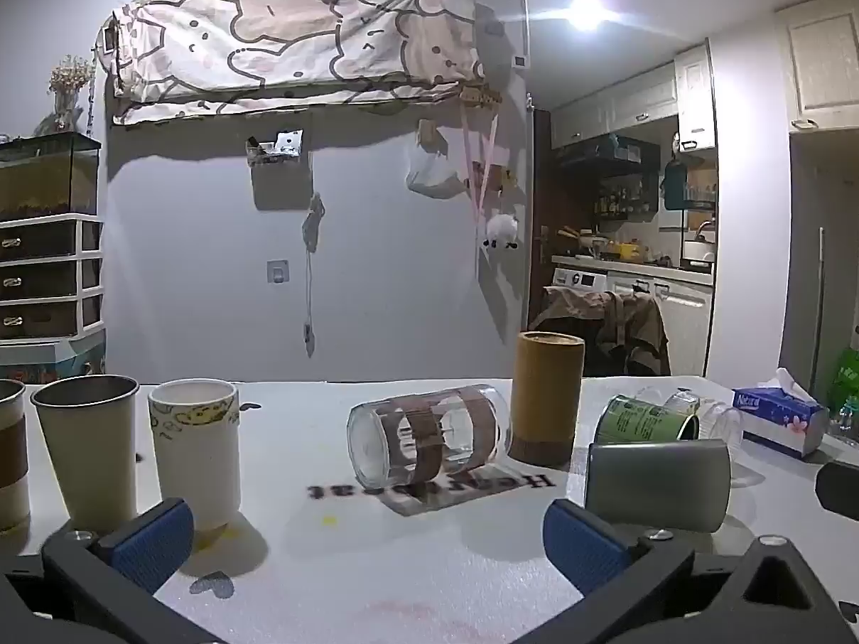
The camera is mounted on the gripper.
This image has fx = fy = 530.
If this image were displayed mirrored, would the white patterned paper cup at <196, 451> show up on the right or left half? Right
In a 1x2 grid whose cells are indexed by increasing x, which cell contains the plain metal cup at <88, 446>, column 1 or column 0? Column 0
